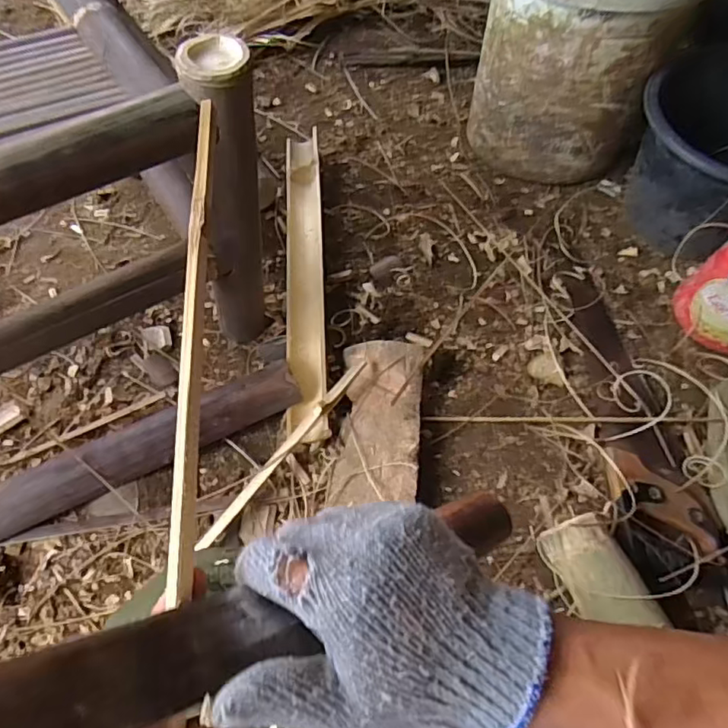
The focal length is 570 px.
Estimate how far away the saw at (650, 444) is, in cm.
76.7
